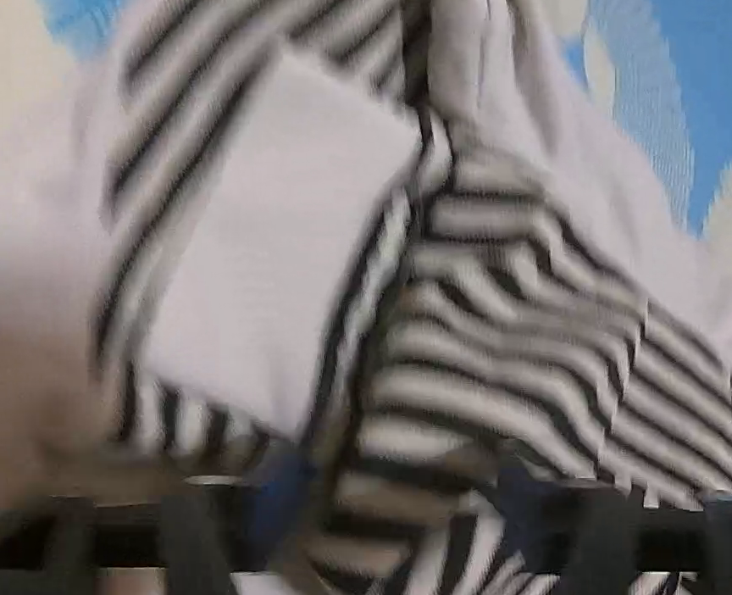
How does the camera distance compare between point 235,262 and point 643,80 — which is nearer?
point 235,262

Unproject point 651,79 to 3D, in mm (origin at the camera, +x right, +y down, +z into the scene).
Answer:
(176, -137, 347)

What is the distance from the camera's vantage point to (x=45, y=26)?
0.15m

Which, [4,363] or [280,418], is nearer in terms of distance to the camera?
[4,363]

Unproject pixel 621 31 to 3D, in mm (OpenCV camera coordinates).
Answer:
(151, -161, 331)

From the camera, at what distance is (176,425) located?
0.511ft

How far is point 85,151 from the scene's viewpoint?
15.1cm

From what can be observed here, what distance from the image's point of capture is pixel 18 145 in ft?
0.47

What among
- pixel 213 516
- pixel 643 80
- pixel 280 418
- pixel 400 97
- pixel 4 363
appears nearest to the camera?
pixel 213 516

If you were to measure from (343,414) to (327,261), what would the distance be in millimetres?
42

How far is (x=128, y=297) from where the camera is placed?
0.497ft

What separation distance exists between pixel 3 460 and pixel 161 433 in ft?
0.14

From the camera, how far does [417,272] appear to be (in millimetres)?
181

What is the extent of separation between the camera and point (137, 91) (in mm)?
155

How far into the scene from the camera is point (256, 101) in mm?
169

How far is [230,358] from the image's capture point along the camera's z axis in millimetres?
163

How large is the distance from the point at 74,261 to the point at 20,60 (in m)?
0.06

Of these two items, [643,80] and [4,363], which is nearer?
[4,363]

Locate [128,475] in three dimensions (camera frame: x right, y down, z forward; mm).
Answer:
(-62, 46, 151)

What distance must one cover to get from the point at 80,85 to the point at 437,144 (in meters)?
0.11

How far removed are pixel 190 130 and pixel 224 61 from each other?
0.02 m

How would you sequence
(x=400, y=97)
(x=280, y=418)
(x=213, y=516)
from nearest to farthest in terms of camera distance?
(x=213, y=516) < (x=280, y=418) < (x=400, y=97)

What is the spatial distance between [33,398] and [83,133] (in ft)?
0.23
